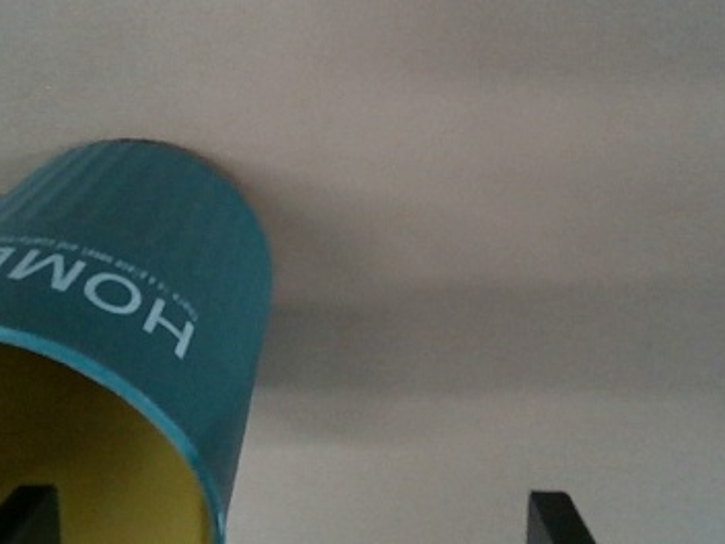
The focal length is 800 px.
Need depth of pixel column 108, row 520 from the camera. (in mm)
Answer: 192 millimeters
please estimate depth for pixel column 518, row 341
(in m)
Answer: 0.233 meters
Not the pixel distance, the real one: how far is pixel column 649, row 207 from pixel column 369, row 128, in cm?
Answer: 7.7 centimeters
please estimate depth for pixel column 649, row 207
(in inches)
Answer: 8.3 inches
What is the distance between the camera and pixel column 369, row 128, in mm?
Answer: 204 millimeters
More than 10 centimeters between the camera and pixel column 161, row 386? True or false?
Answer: True
